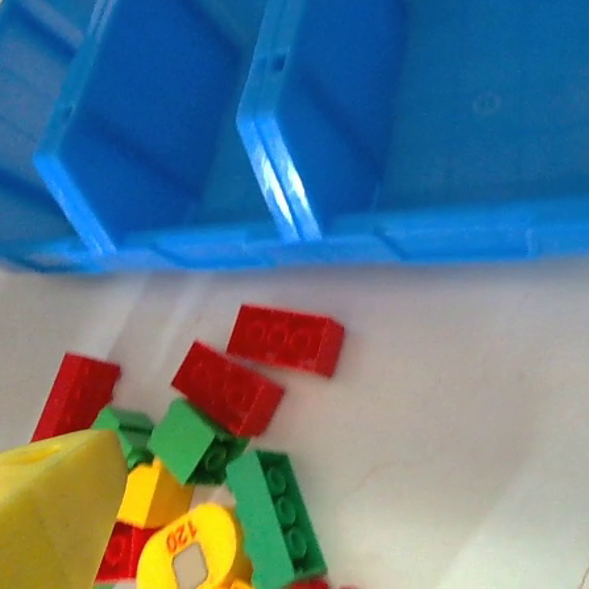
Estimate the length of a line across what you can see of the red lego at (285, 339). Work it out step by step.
True span ≈ 3.1 cm
Endpoints: (280, 365), (291, 311)
Span in the image = √((291 - 280)² + (365 - 311)²) = 55 px
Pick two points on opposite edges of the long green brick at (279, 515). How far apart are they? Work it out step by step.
True span ≈ 3.5 cm
Endpoints: (243, 527), (306, 507)
Span in the image = √((306 - 243)² + (527 - 507)²) = 66 px
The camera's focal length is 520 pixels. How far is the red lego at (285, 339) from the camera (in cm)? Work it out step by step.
Distance = focal length · true span / span in the image = 520 · 3.1 / 55 = 29.3 cm
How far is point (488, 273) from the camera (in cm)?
28.0
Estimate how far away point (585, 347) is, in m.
0.246
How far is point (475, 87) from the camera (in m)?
0.326
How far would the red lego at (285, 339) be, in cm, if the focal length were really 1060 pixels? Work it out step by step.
Distance = focal length · true span / span in the image = 1060 · 3.1 / 55 = 59.7 cm
